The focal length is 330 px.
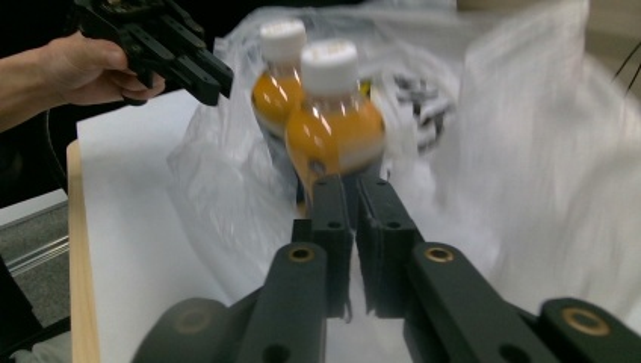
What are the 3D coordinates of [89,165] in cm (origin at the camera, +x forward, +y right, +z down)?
(41.3, -29.1, -2.0)

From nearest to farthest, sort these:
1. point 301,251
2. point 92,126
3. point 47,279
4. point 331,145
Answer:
point 301,251 → point 331,145 → point 92,126 → point 47,279

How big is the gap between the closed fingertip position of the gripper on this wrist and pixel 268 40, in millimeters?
134

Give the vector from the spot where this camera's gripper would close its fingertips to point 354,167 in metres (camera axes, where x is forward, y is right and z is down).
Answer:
(0.071, 0.010, -0.014)

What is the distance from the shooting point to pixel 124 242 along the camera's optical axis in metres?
0.306

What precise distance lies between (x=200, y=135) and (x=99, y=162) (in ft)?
0.427

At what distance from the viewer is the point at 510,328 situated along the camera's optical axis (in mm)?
47

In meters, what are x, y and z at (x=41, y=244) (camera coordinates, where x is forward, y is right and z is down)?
(1.319, -1.126, 0.256)

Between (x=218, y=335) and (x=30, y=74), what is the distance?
1.308 ft

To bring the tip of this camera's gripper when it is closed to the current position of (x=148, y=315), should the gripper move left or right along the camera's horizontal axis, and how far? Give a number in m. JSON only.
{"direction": "left", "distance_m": 0.138}

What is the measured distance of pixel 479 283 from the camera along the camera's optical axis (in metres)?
0.058

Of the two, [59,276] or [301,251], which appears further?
[59,276]

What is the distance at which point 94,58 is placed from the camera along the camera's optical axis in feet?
0.930

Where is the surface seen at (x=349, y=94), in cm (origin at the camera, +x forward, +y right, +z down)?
(16.8, 1.5, -4.4)

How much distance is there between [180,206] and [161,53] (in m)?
0.146

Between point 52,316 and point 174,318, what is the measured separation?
1.393 metres

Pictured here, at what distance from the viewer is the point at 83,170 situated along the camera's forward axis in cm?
40.7

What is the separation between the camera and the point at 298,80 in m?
0.213

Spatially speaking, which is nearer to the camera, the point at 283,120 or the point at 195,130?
the point at 283,120

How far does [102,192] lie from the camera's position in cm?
36.7

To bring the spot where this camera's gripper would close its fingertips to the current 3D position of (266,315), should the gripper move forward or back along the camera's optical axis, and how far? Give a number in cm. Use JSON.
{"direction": "back", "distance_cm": 5.9}

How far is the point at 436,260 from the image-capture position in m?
0.065

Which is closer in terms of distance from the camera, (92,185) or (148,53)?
(148,53)

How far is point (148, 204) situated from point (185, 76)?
148 millimetres

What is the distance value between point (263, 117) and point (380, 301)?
17.0 cm

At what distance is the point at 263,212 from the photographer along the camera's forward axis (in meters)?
0.316

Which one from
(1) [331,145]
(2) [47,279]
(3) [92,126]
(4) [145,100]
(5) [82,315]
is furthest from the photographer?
(2) [47,279]
